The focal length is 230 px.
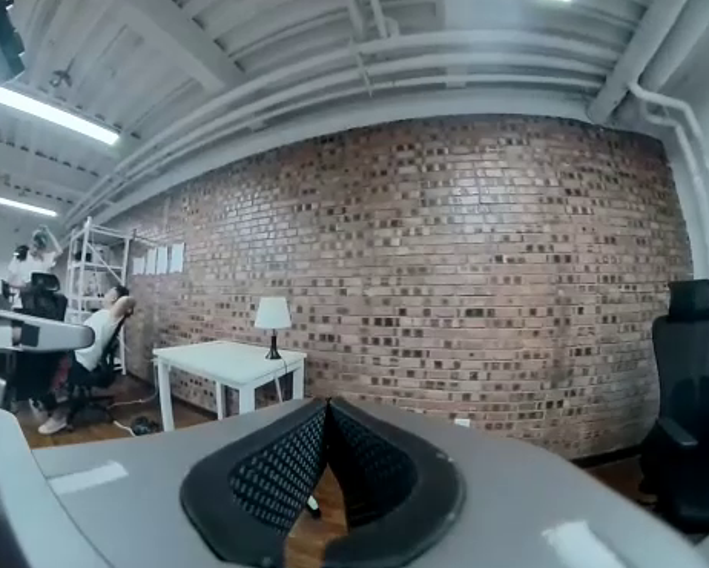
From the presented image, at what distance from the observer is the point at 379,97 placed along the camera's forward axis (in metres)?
1.497

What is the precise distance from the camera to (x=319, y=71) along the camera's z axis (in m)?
1.313

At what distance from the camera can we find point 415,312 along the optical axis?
1335mm

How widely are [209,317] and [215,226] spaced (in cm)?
80.2

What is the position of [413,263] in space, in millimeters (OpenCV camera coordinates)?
(351, -122, 1358)

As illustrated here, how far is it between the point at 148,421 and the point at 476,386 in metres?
2.354

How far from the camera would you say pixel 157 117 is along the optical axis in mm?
1603

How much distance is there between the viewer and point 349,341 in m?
1.417

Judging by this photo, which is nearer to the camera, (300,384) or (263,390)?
(300,384)

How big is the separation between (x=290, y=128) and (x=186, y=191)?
4.349ft

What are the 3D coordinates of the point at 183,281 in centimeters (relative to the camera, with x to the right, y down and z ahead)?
(-161.8, -2.3, 185.3)

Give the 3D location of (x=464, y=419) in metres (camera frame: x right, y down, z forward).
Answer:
(0.658, 0.791, 1.197)

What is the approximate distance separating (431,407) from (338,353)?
25.78 inches

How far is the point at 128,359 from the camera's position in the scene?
2.079 metres

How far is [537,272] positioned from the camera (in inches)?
46.11

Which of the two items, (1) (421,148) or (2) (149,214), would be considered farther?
(2) (149,214)

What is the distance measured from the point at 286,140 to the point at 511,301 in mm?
1985

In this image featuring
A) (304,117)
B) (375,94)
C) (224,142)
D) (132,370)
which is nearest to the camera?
(375,94)

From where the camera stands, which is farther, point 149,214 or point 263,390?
point 149,214

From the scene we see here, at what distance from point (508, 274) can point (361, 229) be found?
920mm

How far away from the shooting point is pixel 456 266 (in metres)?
1.296

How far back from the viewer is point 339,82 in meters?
1.218

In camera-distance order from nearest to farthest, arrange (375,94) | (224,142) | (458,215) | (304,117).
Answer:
(458,215) < (375,94) < (304,117) < (224,142)
